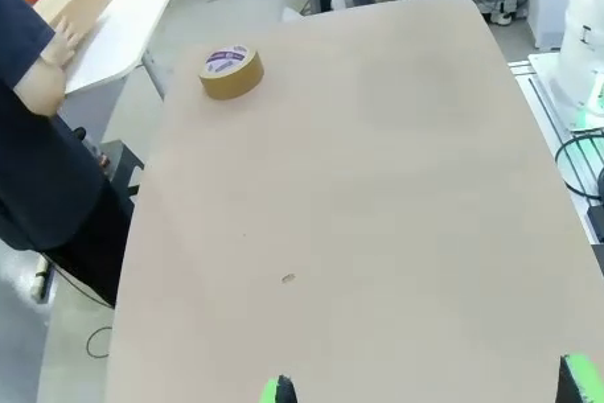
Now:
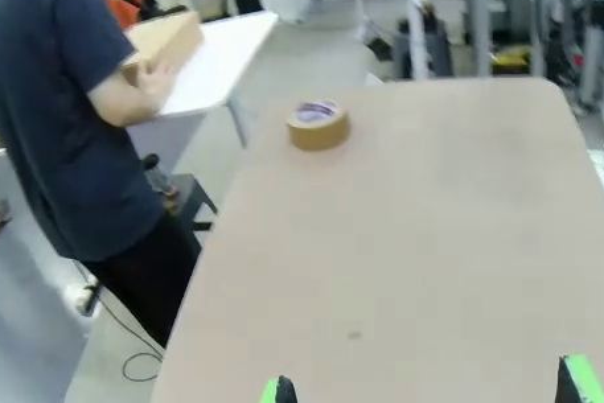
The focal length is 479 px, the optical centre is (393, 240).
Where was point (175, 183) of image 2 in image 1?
[104, 152]
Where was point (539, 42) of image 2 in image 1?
out of view
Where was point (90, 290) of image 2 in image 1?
[41, 276]
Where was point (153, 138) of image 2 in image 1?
[78, 110]
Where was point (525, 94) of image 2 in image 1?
[438, 12]
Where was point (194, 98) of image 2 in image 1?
[109, 65]
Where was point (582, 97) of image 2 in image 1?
[505, 6]
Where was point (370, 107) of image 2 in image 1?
[283, 45]
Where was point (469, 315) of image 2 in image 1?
[401, 240]
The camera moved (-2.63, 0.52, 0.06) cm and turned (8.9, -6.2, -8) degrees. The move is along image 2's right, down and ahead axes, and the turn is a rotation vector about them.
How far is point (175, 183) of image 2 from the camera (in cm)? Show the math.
In image 1: (104, 152)
Lens distortion: too large to triangulate
Depth by eye ≈ 160.3 cm
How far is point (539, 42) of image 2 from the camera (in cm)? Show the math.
In image 1: out of view, so can't triangulate
Depth by eye ≈ 217.4 cm
